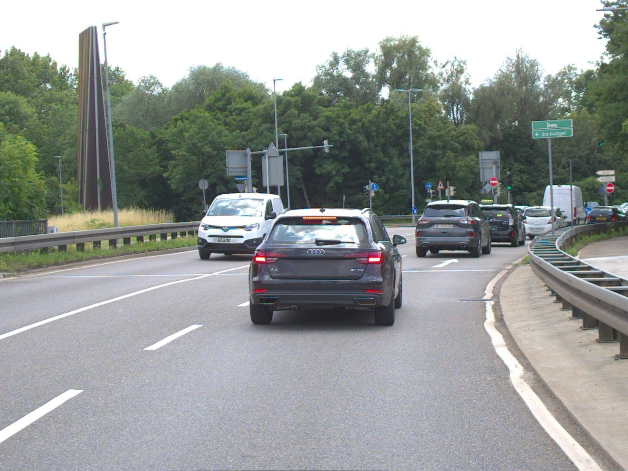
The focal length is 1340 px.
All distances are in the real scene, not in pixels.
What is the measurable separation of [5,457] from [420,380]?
15.2 feet

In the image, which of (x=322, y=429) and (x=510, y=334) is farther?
(x=510, y=334)

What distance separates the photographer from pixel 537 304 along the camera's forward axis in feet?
62.3

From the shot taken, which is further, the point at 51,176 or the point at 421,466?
the point at 51,176

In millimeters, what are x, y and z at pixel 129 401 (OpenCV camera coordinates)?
(-1431, 1280, 10396)

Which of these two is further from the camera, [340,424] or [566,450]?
[340,424]

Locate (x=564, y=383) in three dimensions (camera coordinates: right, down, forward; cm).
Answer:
(202, 119, 1093)

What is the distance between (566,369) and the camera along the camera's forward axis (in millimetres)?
11778

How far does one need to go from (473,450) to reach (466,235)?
29778 mm

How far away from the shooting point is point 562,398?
1038cm

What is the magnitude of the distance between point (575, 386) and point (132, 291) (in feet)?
43.4

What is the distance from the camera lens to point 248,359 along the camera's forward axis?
13.2 m

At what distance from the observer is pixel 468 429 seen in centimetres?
919

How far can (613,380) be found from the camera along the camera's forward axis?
35.5 feet

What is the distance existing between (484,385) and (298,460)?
3.76m

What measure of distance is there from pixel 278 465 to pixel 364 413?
2.16 meters

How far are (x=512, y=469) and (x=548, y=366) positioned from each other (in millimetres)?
4442

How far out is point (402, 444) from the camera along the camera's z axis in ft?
28.2

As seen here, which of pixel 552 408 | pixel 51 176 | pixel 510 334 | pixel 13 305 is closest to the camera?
pixel 552 408

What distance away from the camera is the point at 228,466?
781 cm

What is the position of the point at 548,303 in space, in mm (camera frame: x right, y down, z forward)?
(3257, 943, 18728)

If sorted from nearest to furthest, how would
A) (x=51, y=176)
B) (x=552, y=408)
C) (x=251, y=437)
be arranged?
(x=251, y=437) → (x=552, y=408) → (x=51, y=176)

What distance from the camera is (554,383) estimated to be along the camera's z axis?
35.9 ft
